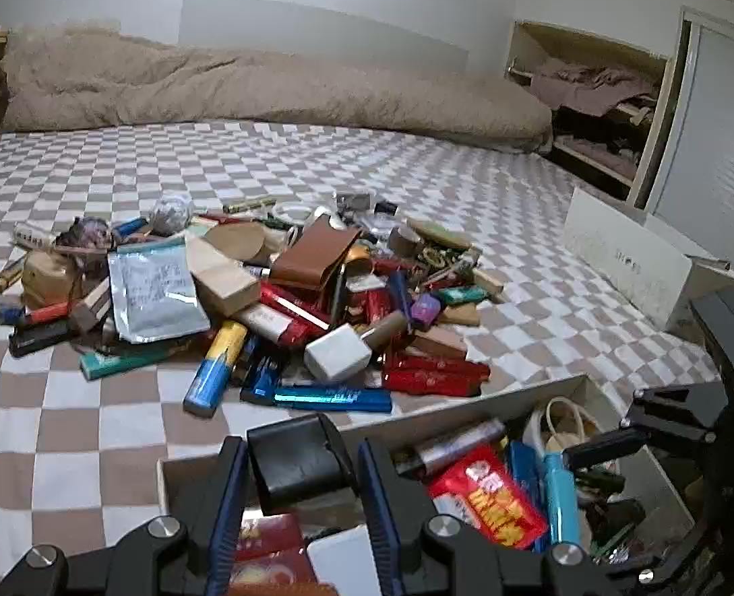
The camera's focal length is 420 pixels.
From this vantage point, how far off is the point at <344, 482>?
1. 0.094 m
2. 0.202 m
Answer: 1.
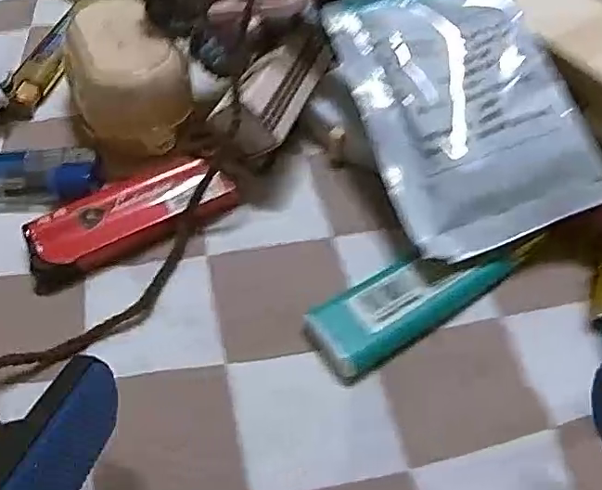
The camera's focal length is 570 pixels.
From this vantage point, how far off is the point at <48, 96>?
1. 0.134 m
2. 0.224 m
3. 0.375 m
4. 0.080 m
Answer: 2.
